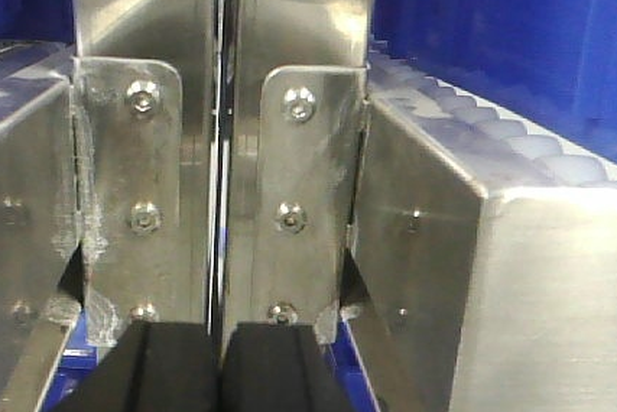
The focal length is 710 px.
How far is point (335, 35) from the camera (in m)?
0.252
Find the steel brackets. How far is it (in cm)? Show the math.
Location: (139, 192)
Edge pixels: (82, 203), (177, 198)
Size in pixels = √((177 − 82)² + (203 − 198)²) = 95 px
True size ≈ 3.7 cm
Distance = focal length × true size ÷ size in pixels = 710 × 3.7 ÷ 95 = 27.7 cm
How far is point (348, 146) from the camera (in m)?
0.270
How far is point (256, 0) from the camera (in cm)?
24.7
